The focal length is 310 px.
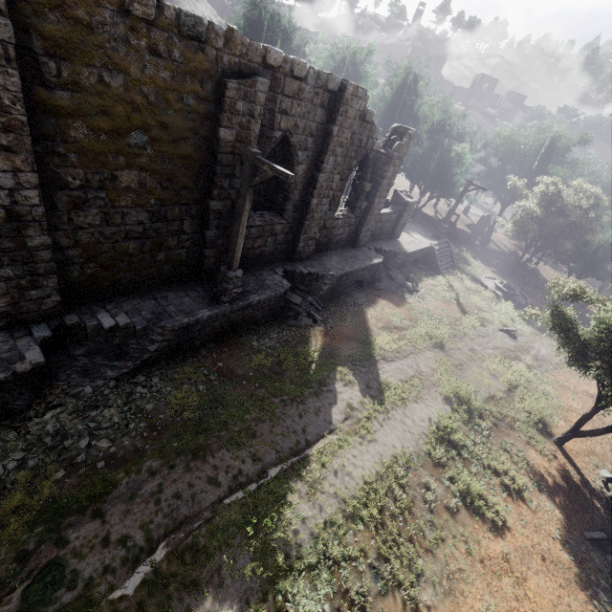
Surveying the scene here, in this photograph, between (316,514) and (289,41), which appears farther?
(289,41)

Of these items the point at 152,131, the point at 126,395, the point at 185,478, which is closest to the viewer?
the point at 185,478

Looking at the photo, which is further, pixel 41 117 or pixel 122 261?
pixel 122 261

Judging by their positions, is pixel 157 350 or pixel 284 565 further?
pixel 157 350

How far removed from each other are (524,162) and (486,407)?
36.1 meters

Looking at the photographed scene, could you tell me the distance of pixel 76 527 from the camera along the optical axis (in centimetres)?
555

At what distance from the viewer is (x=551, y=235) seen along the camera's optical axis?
2577 cm

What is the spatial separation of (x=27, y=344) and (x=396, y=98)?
37.7 meters

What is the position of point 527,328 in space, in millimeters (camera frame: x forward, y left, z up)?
(20578, -14887, -1511)

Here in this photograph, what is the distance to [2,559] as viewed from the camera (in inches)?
195

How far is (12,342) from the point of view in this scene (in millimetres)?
6914

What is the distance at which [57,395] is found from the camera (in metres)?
7.38

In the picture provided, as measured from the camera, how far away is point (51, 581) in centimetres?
495

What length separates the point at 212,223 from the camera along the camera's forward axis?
9656mm

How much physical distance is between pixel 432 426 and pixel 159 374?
8.99m

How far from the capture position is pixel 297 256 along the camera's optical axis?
14.1m

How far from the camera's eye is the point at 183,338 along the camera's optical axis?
9.23 metres

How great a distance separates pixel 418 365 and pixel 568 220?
69.0ft

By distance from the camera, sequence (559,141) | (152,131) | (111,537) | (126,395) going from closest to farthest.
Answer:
(111,537) → (152,131) → (126,395) → (559,141)

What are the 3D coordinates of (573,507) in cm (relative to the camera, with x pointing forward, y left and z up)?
(971, -848, -639)

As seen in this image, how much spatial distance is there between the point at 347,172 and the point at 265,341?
8.38 metres

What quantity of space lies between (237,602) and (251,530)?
1100mm

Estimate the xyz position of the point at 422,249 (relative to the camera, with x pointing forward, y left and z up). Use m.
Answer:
(21.84, -8.29, 4.06)
